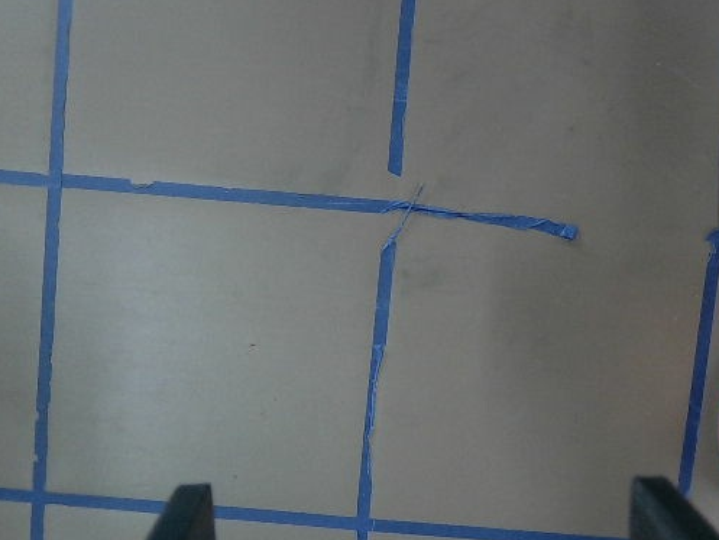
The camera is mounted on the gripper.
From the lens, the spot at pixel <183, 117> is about 0.479 metres away.
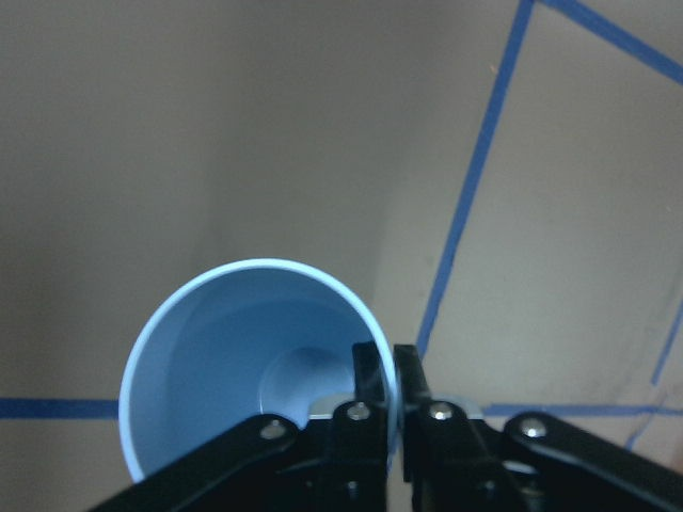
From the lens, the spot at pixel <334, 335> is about 0.211 metres away.
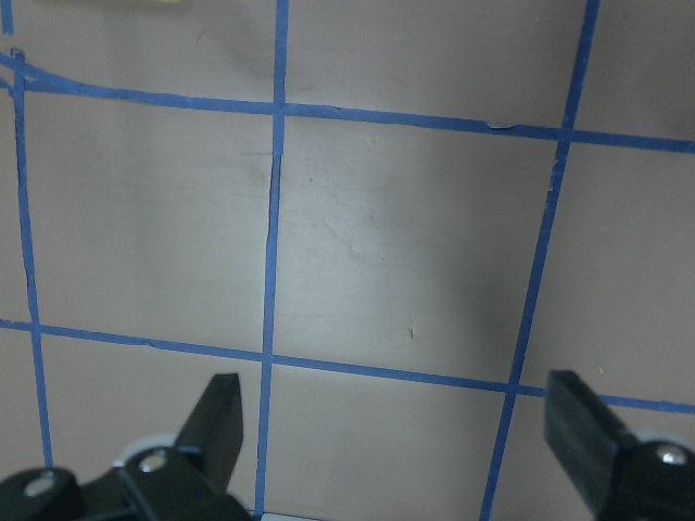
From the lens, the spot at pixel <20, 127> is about 0.453 metres away.
